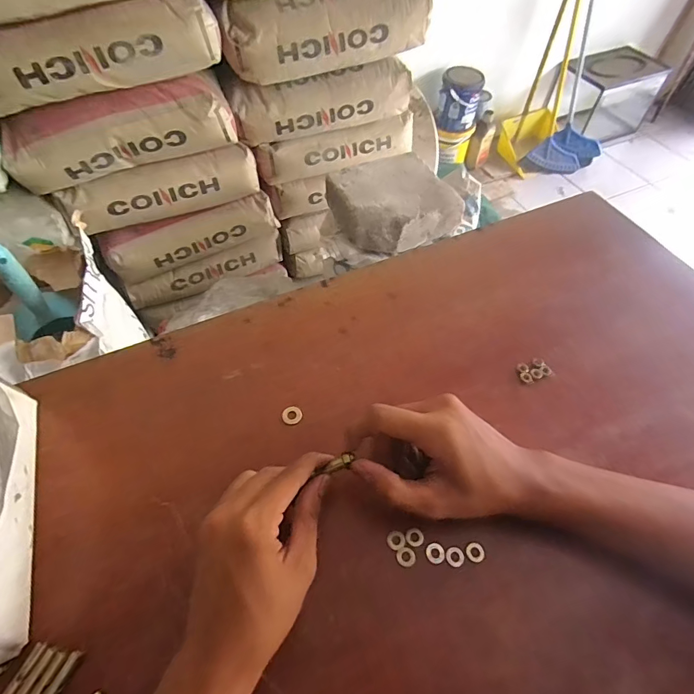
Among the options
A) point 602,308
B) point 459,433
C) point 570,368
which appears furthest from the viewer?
point 602,308

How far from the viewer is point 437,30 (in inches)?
73.64

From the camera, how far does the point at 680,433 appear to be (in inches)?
14.18

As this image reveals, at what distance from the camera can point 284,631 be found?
0.245 m

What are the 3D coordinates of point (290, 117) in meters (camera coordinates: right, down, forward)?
(-0.120, -0.491, 0.872)

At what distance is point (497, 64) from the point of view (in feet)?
5.820

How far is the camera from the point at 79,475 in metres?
0.331

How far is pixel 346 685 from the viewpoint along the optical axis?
0.841ft

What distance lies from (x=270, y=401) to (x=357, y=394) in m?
0.080

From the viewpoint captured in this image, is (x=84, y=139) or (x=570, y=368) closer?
(x=570, y=368)

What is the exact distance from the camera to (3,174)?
70.8cm

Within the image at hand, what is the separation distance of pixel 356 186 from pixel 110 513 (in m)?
0.665

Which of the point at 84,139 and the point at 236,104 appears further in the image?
the point at 236,104

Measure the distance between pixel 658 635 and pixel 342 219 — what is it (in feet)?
2.296

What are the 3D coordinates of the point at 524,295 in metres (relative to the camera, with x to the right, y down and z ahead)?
(0.196, -0.057, 0.451)

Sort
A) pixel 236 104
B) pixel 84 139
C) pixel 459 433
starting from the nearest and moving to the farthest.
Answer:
pixel 459 433
pixel 84 139
pixel 236 104

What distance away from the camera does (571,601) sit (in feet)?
0.932

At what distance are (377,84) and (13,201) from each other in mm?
756

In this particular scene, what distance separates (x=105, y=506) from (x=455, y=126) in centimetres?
173.4

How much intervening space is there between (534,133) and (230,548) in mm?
2107

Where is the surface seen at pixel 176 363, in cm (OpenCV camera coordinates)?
(-16.5, 1.6, 39.3)

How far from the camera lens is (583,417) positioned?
0.364 metres

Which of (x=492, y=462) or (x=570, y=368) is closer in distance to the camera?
(x=492, y=462)
